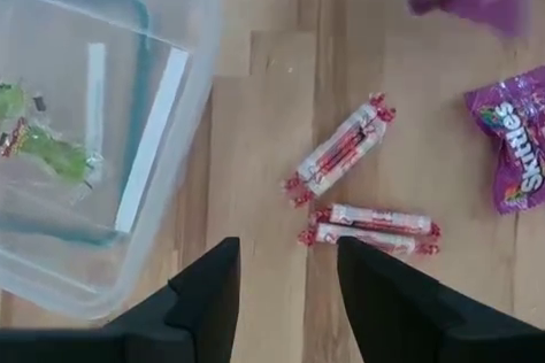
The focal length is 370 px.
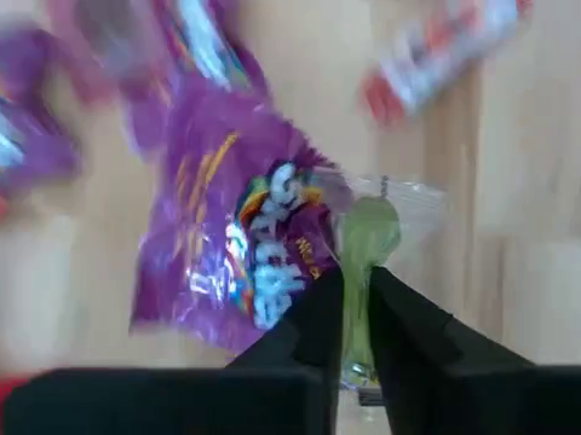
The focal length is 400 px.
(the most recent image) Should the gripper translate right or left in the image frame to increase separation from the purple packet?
right
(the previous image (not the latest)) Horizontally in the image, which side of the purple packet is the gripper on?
left
